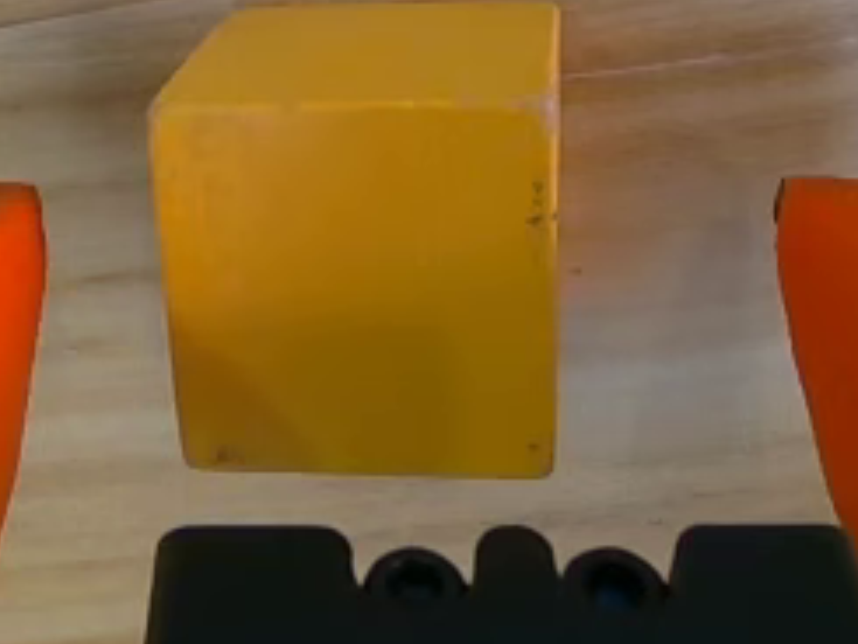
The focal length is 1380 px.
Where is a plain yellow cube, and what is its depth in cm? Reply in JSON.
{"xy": [351, 155], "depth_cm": 12.2}
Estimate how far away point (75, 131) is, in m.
0.17
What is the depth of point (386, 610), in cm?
7.9
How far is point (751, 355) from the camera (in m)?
0.17
